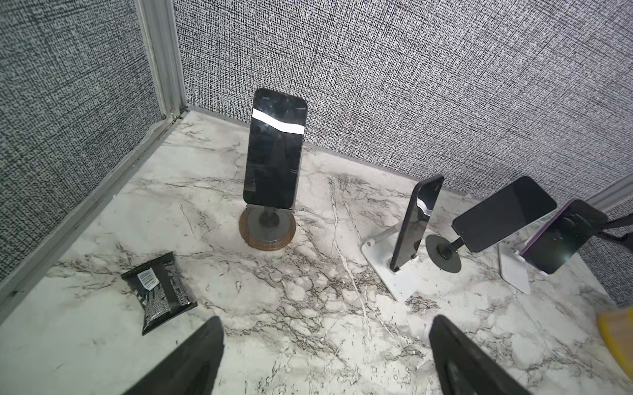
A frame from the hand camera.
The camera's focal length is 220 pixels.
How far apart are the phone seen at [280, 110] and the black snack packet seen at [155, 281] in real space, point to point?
I get 0.250 m.
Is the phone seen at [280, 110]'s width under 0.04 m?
No
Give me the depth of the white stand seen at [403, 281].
About 0.391 m from the camera.
